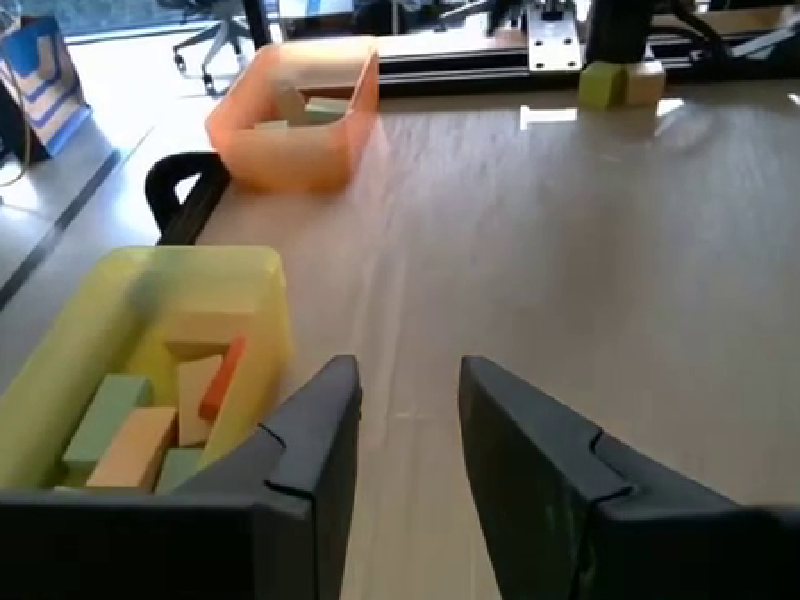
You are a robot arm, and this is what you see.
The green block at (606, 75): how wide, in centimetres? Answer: 3.9 centimetres.
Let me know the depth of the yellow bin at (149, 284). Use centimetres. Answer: 39.4 centimetres.
